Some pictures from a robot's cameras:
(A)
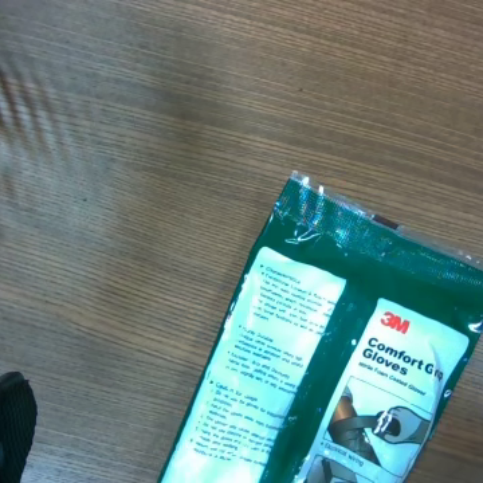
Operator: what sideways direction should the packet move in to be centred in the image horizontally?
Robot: Left.
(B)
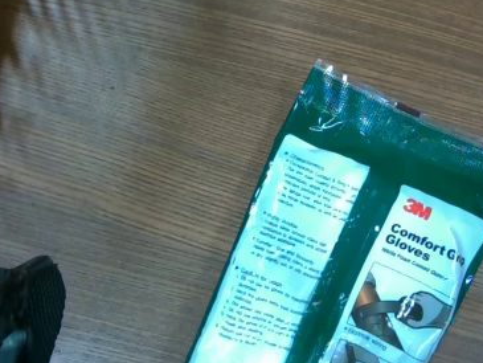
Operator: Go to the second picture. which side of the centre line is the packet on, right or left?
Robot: Right.
